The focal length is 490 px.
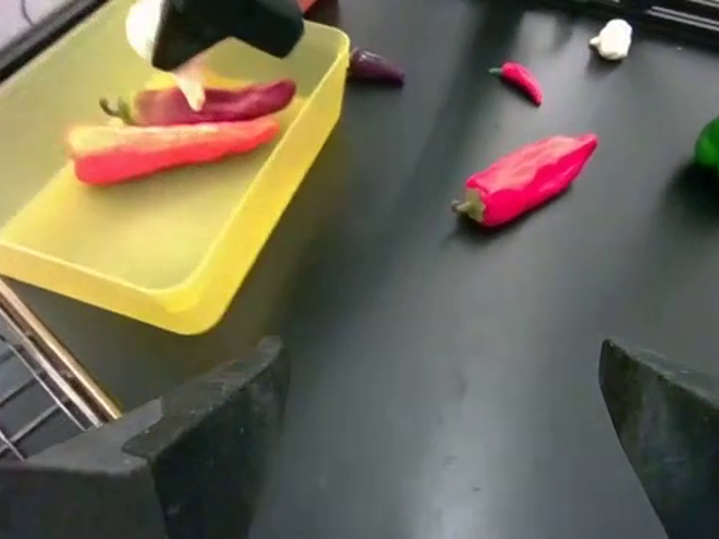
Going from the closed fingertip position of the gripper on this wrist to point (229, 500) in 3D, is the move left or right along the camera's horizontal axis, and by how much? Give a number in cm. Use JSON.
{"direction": "left", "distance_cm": 4.1}

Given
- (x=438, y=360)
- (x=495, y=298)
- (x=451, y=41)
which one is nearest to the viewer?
(x=438, y=360)

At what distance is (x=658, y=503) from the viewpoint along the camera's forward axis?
0.081 m

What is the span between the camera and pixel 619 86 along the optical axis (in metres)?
0.454

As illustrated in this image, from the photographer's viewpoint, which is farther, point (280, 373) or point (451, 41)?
point (451, 41)

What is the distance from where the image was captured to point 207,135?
1.213 ft

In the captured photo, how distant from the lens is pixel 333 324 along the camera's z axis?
0.314 m

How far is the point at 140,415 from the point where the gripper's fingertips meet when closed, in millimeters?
63

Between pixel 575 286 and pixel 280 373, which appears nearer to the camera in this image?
pixel 280 373

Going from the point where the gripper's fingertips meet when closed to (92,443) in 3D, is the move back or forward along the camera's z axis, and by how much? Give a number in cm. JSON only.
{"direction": "back", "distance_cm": 4.3}

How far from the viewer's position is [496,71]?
459mm

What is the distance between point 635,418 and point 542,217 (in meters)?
0.297

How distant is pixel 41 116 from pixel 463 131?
0.315 m

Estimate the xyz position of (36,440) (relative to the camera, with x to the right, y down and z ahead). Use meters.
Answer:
(-0.172, 0.092, 0.274)

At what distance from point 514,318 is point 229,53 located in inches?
12.69

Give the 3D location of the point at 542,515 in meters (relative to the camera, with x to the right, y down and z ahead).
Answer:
(0.099, 0.133, 0.250)

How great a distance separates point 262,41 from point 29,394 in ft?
0.765

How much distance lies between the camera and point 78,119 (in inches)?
15.01

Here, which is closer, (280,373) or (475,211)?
(280,373)

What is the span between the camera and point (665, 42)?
0.499 metres

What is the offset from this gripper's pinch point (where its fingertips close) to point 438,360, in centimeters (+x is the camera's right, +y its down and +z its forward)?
(2.9, 3.7, 19.2)

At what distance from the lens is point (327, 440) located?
0.897 ft

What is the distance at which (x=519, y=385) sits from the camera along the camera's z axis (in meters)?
0.290

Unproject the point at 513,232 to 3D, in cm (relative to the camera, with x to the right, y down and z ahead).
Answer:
(11.5, -2.7, 35.4)

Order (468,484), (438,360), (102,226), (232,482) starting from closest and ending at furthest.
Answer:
(232,482) → (468,484) → (438,360) → (102,226)

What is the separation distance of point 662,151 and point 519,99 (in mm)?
136

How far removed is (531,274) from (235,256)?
19.9 centimetres
